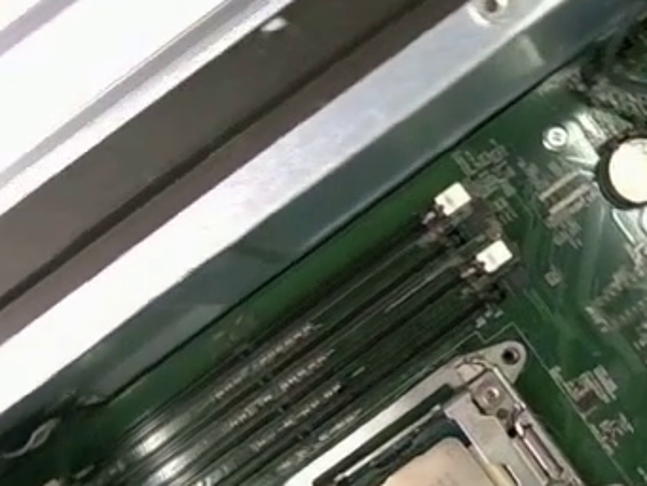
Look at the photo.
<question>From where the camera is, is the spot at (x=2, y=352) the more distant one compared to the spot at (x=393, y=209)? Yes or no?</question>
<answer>no</answer>
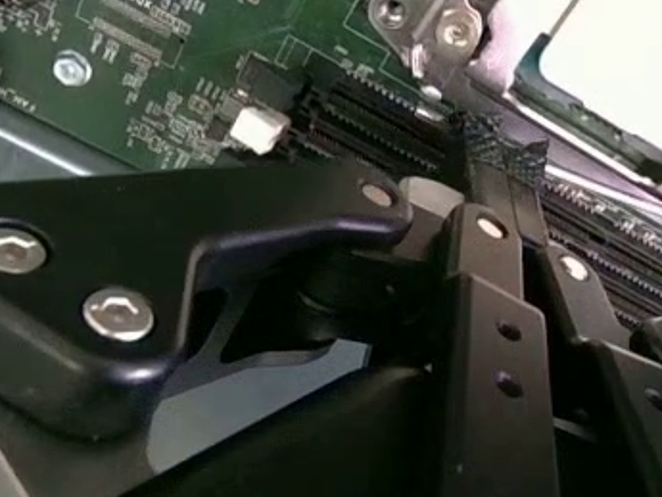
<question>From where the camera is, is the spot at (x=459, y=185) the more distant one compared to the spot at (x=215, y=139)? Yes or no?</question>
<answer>no</answer>
